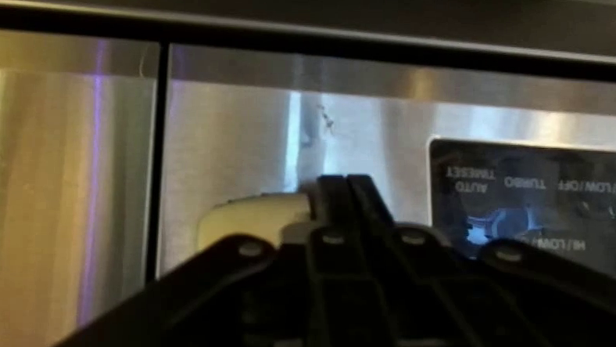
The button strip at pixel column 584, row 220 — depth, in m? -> Roughly 0.202 m from the viewpoint.
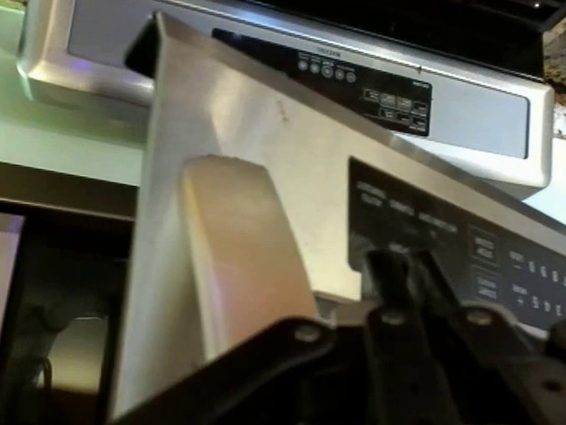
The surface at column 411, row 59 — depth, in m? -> Roughly 0.882 m from the viewpoint.
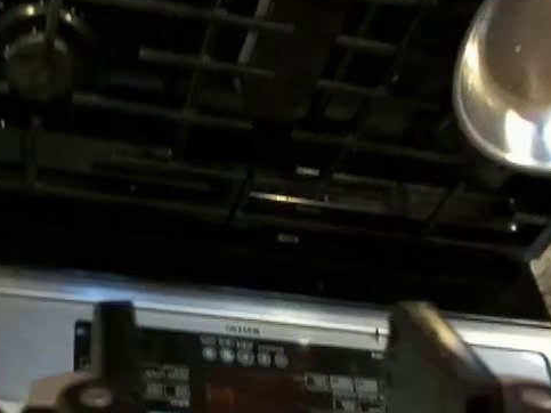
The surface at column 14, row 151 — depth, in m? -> Roughly 0.792 m from the viewpoint.
